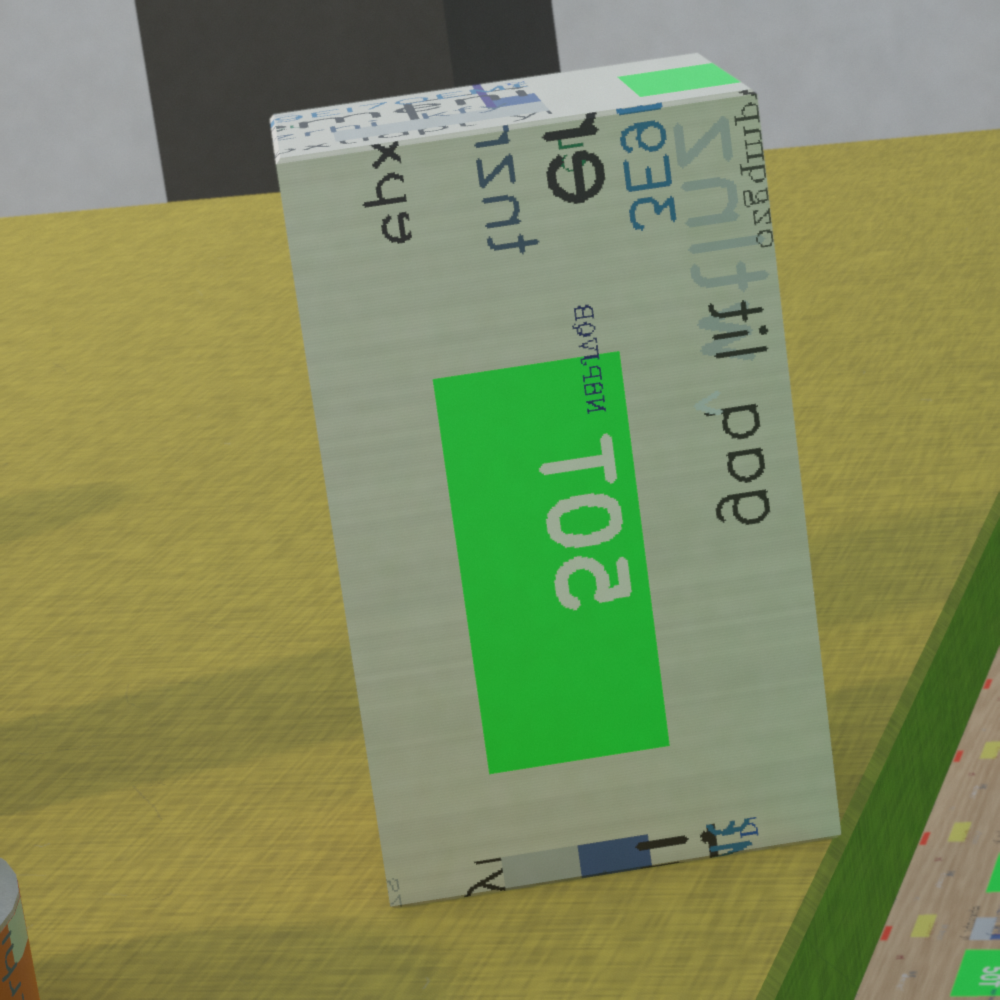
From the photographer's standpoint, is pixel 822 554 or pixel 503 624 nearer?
pixel 503 624

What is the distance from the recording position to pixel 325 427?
515 millimetres

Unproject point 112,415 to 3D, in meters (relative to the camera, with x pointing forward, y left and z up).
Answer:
(0.966, 0.121, 0.026)

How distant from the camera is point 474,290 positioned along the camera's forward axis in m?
0.512

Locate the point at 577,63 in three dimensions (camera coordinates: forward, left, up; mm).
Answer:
(3532, -89, 499)

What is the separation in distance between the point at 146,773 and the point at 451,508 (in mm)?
135

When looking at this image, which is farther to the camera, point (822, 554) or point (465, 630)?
point (822, 554)

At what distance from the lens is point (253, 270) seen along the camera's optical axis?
1.189 metres

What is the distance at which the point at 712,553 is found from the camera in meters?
0.527

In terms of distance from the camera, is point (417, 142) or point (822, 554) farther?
point (822, 554)

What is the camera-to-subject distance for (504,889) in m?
0.538

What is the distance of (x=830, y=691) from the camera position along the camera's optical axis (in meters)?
0.618

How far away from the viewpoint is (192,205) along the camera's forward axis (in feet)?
4.510

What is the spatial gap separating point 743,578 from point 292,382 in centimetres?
46.5

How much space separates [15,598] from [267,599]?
73 mm

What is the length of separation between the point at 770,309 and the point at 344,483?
7.7 centimetres

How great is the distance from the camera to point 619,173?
509 millimetres

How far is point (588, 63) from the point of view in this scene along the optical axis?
353.6 cm

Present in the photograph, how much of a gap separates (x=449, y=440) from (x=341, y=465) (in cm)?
1.9

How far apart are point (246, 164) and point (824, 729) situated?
143.5 cm

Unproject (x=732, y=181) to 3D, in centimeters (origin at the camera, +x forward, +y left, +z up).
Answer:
(51.1, -3.8, 5.3)
